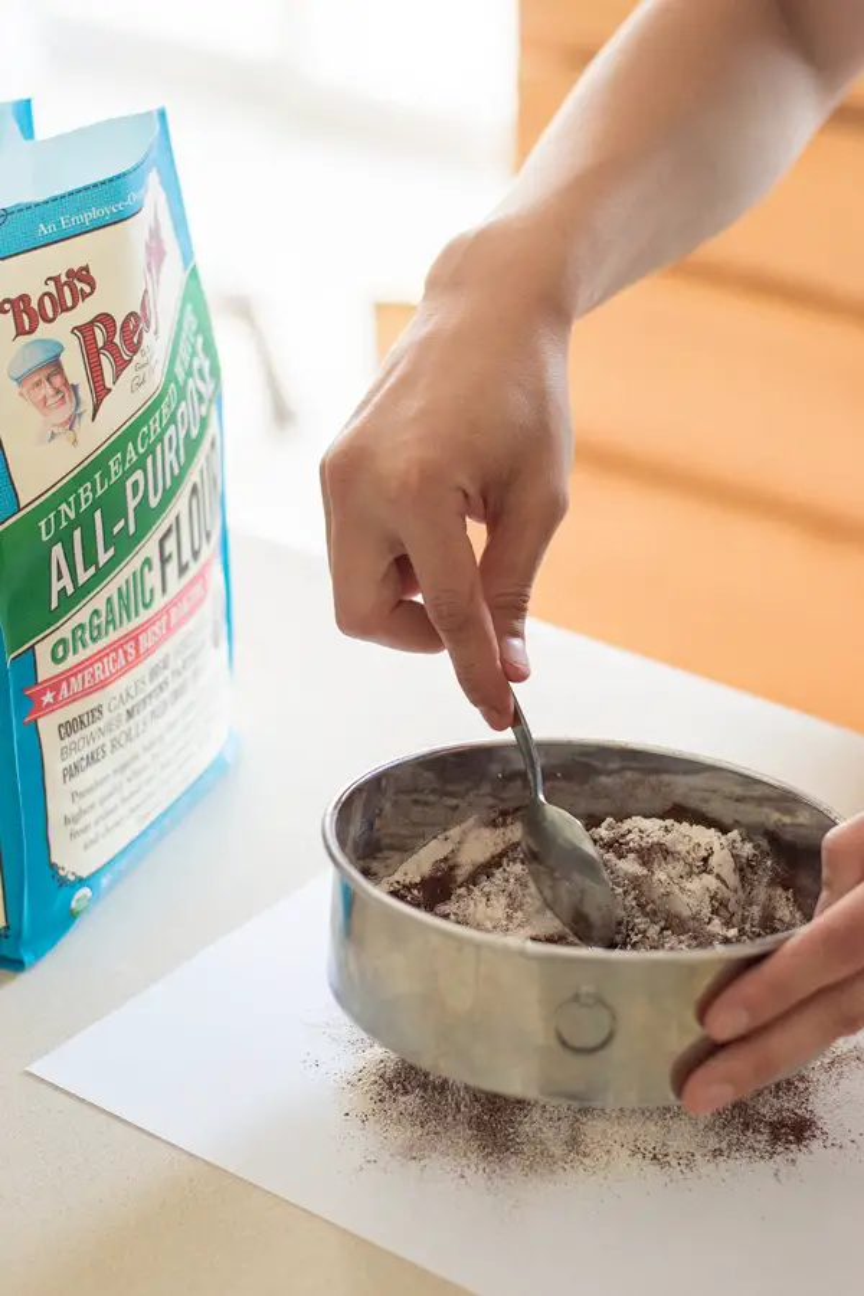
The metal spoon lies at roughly 73 centimetres from the camera.
